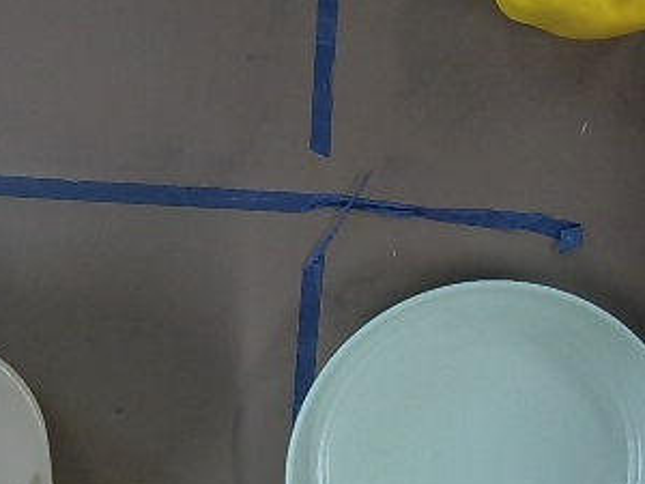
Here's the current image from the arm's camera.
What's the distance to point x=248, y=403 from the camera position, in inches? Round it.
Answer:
It's 20 in away.
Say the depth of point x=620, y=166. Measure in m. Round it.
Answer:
Roughly 0.50 m.
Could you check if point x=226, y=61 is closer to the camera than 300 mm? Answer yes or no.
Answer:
No
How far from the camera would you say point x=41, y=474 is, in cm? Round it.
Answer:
Depth: 43 cm.
